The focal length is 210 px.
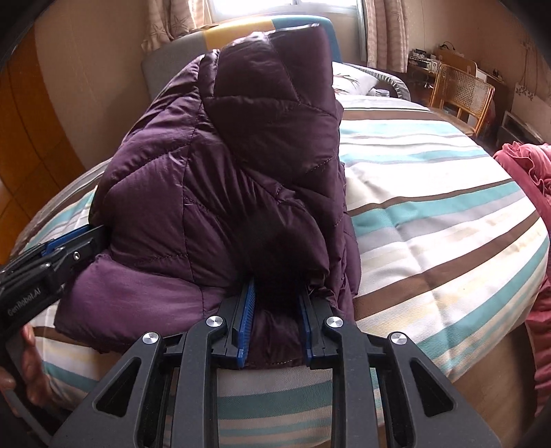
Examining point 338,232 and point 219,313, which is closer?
point 219,313

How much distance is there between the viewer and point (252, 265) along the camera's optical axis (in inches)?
4.42

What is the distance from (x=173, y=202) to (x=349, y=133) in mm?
282

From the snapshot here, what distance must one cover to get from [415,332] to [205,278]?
0.141 m

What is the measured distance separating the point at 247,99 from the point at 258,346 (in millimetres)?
139

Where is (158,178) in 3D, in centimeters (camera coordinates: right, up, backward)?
(-6.9, 3.2, -11.0)

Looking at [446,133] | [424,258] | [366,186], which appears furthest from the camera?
[446,133]

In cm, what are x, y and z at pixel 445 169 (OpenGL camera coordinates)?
(24.0, 8.8, -21.9)

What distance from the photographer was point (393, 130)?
0.293 metres

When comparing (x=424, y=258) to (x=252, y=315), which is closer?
(x=252, y=315)

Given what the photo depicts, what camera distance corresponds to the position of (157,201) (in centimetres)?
10.9

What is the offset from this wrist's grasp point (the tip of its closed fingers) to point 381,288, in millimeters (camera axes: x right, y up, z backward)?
(77, -5, -10)

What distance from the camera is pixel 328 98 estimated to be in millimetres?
102

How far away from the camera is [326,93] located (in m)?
0.101

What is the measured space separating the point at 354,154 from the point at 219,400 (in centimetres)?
29.3

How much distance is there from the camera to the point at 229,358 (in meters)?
0.065

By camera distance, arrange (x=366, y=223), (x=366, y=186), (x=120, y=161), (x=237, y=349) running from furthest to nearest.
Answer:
1. (x=366, y=186)
2. (x=366, y=223)
3. (x=120, y=161)
4. (x=237, y=349)

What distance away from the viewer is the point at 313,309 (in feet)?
0.292

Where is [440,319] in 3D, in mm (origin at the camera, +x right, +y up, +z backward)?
(122, -64, -113)

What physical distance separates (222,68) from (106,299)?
159mm

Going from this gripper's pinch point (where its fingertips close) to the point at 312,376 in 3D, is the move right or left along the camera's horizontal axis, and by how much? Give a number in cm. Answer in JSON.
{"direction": "right", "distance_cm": 2.2}

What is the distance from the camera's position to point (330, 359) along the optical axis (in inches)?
2.61

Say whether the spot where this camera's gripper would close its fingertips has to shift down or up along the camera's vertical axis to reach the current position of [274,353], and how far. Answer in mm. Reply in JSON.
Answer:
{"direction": "down", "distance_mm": 30}

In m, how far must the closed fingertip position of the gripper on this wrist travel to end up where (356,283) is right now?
0.054

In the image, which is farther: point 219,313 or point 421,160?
point 421,160

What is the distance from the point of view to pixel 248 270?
0.371 ft
